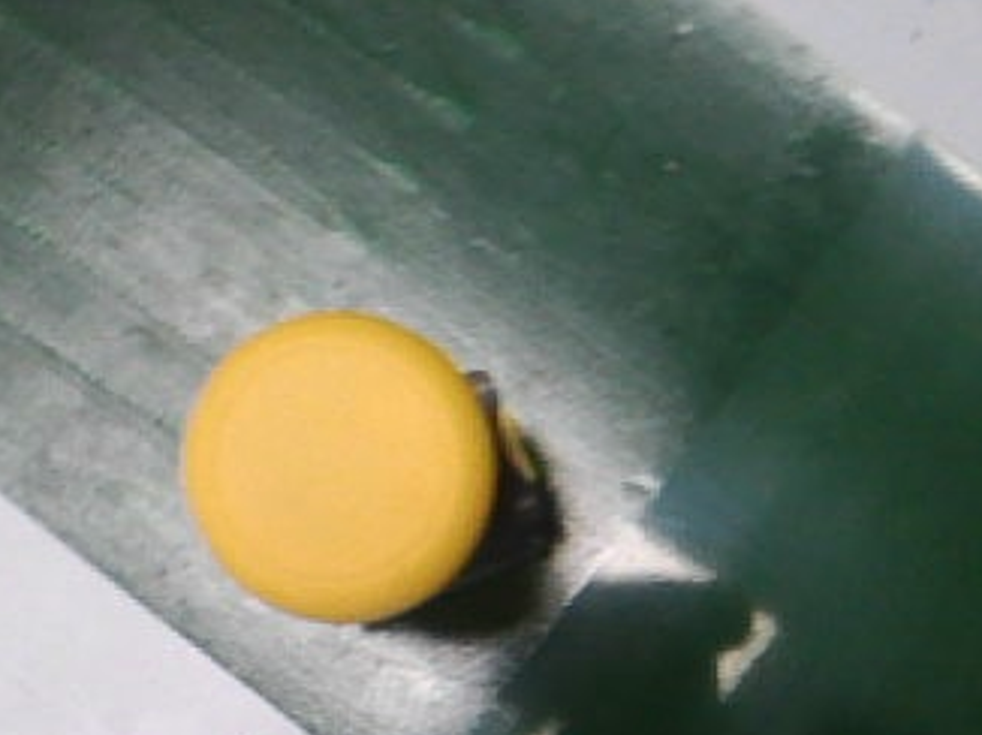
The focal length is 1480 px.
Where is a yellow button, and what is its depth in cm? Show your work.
Location: (338, 447)
Opposite edges: (200, 396), (480, 536)
Size in pixels = √((480 - 200)² + (536 - 396)²) = 313 px
Real size ≈ 3.4 cm
Depth = focal length · real size / size in pixels = 1480 · 3.4 / 313 = 16.1 cm
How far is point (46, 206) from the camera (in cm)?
25.3
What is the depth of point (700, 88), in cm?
25.0
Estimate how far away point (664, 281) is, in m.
0.249
